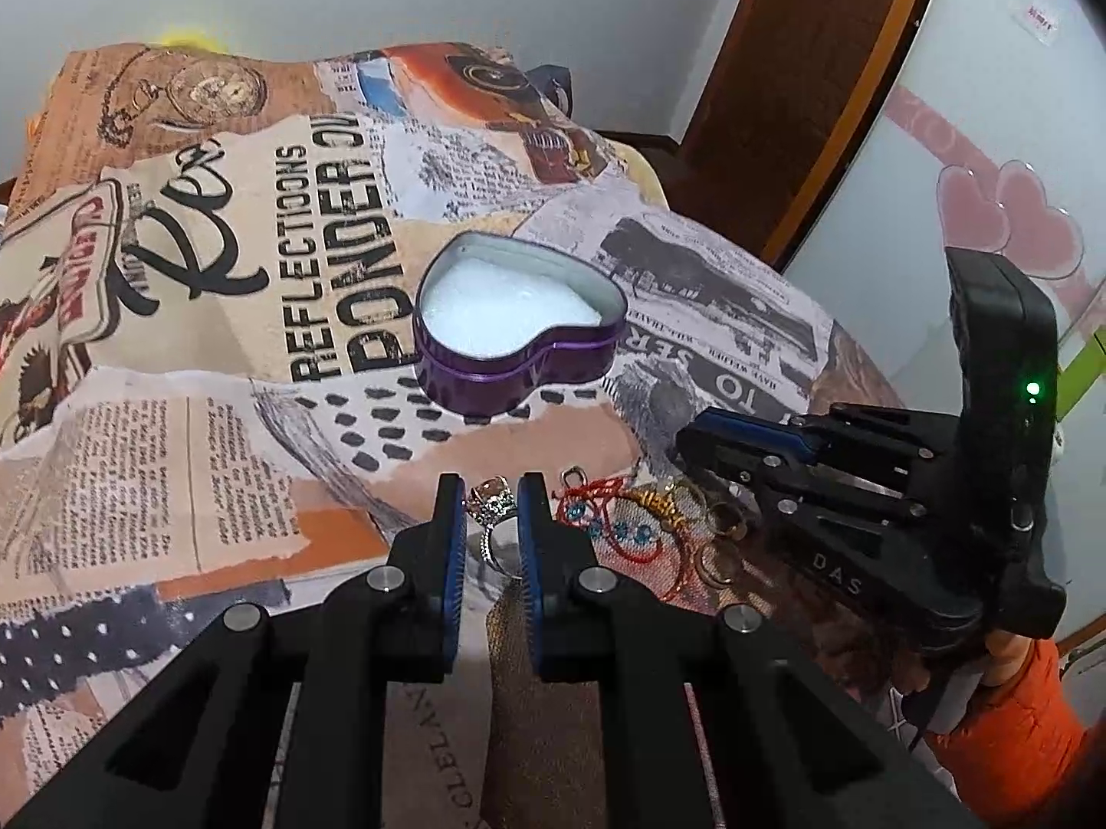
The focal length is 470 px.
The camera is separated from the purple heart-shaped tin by 0.21 m.
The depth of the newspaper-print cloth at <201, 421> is 0.15 m.
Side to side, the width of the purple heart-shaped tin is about 0.09 m.
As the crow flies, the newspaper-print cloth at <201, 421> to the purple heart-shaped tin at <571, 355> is 0.16 m.
